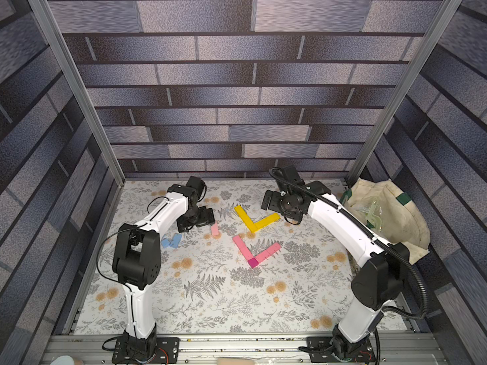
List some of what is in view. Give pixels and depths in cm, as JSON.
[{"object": "pink block five", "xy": [237, 239], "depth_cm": 101.5}, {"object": "pink block one", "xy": [276, 245], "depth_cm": 98.8}, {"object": "pink block two", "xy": [260, 257], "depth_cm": 95.2}, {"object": "pink block three", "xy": [247, 253], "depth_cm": 96.8}, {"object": "magenta small cube", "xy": [253, 262], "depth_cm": 94.3}, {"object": "yellow block upright", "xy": [252, 226], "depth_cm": 105.3}]
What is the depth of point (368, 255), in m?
0.476
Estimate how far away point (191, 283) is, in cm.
89.6
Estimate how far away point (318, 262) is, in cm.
95.1
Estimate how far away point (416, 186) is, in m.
0.845
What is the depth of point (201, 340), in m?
0.790
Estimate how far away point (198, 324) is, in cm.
80.7
